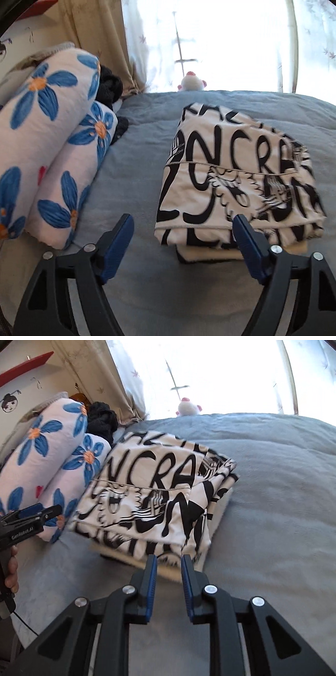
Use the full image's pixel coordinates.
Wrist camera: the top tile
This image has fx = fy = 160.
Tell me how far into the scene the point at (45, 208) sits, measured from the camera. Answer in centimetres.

That's 28.2 cm.

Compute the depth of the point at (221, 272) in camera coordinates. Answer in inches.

Maybe 9.8 in.

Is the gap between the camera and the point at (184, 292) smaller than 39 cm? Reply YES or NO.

YES

